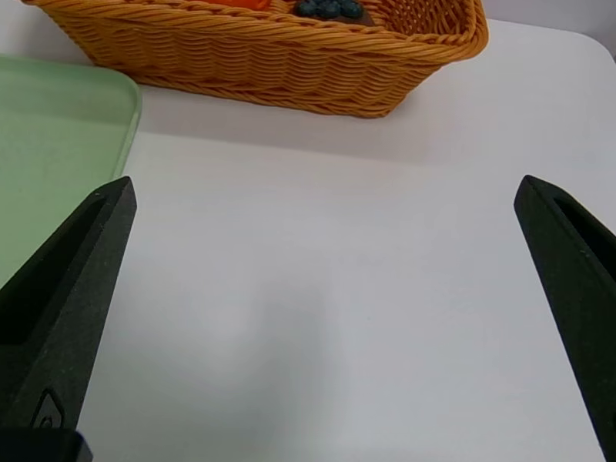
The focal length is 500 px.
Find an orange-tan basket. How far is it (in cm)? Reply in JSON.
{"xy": [246, 65], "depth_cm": 33.3}
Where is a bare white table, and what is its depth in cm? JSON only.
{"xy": [322, 280], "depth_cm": 28.9}
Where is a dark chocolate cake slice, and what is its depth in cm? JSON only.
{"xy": [333, 5], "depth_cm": 34.6}
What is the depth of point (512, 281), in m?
0.31
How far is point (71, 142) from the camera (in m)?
0.33
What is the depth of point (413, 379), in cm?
25.8
